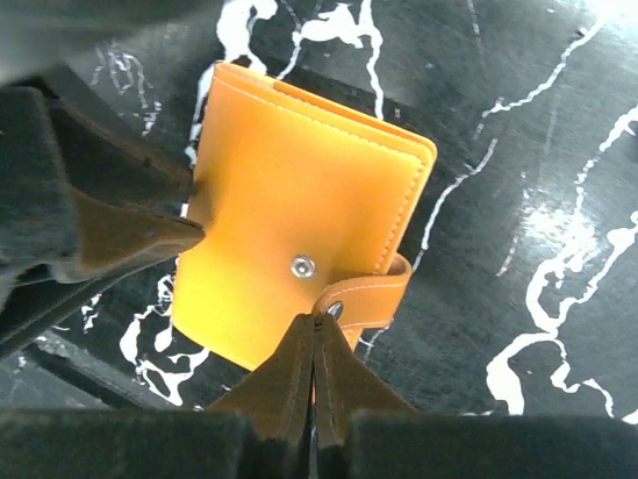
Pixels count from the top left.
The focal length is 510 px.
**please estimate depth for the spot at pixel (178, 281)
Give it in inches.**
Depth: 7.5 inches.

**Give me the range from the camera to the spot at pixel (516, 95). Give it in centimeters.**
Approximately 15.2 centimeters.

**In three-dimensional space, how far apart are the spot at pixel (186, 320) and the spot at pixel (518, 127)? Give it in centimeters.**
roughly 13.6 centimeters

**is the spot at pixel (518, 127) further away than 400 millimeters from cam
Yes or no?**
no

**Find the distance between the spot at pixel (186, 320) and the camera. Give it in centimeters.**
It's 19.4 centimeters away.

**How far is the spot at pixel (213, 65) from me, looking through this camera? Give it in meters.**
Approximately 0.174 meters.

